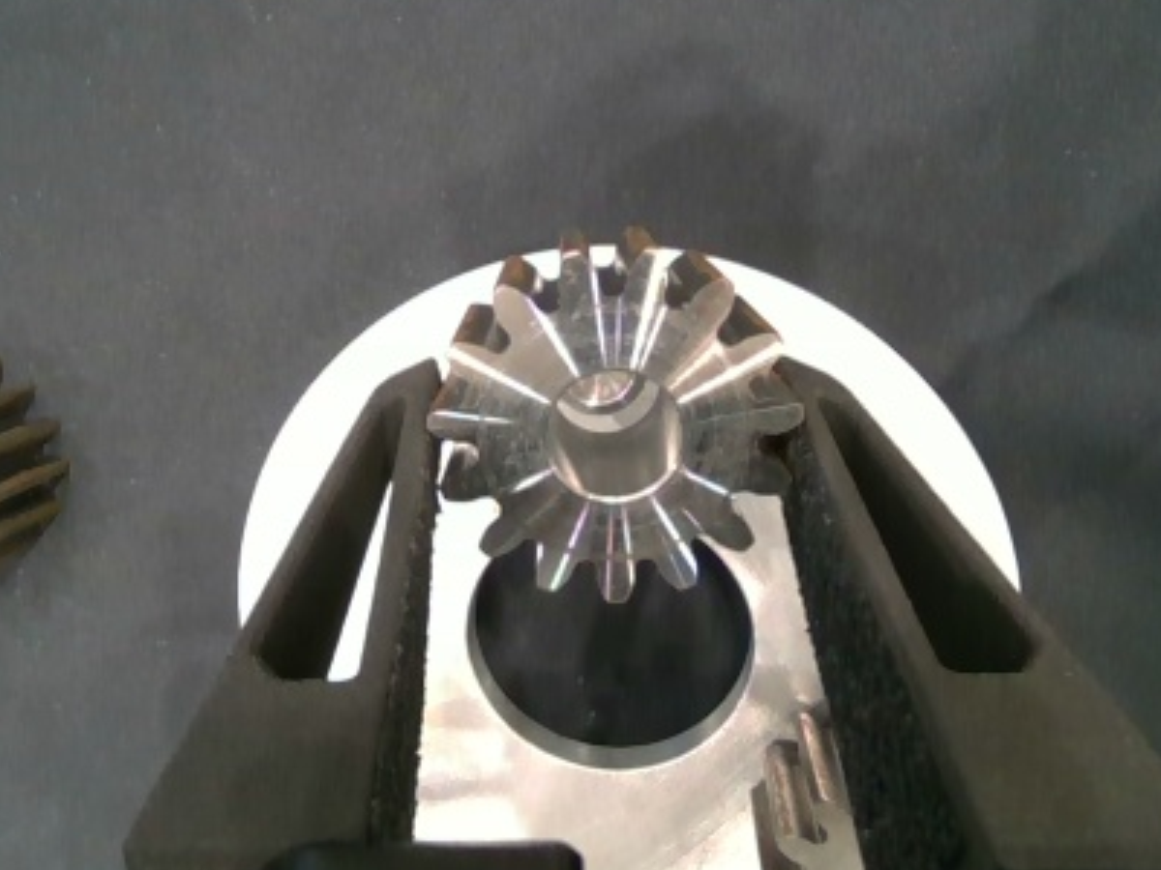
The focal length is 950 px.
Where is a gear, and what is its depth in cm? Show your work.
Pixel: (608, 404)
Endpoints: (537, 544), (710, 265)
Apparent size = sqrt((710 - 537)^2 + (544 - 265)^2) = 328 px
Physical size: about 3.8 cm
Distance from the camera = focal length * physical size / apparent size = 950 * 3.8 / 328 = 11.0 cm
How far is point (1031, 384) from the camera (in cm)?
15.3
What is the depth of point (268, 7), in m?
0.159
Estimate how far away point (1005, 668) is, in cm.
8.1
